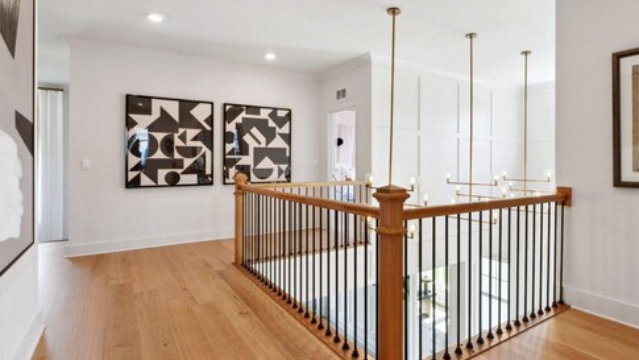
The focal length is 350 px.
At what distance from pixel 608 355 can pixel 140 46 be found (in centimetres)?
570

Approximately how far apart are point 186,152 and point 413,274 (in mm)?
3915

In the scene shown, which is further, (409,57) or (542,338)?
(409,57)

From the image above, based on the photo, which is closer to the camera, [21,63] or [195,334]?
[21,63]

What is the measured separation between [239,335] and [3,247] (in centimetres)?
137

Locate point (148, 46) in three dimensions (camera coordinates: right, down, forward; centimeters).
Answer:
(-225, -178, 479)

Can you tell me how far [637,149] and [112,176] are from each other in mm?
5506

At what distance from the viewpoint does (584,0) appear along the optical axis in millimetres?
2522

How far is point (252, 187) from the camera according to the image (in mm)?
3766

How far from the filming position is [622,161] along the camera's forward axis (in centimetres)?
236

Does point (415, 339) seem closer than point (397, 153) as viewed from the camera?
No

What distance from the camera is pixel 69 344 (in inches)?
95.3

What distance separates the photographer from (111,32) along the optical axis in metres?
4.30

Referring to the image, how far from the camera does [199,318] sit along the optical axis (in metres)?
2.73

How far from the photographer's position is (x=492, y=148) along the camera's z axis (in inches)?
253

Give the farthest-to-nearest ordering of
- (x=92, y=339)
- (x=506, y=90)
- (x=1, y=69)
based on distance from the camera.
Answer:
1. (x=506, y=90)
2. (x=92, y=339)
3. (x=1, y=69)

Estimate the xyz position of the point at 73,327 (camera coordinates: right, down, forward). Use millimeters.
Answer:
(-1712, 1027, 2658)

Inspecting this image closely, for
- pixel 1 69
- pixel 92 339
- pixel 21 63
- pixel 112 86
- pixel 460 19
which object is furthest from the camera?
pixel 112 86

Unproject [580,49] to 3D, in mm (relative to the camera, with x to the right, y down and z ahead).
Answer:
(2069, -1034, 2569)

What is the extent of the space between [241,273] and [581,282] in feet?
10.1

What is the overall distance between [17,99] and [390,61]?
4.29 metres

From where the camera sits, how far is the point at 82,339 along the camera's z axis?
2.48 m

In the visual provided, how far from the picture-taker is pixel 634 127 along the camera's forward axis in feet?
7.49
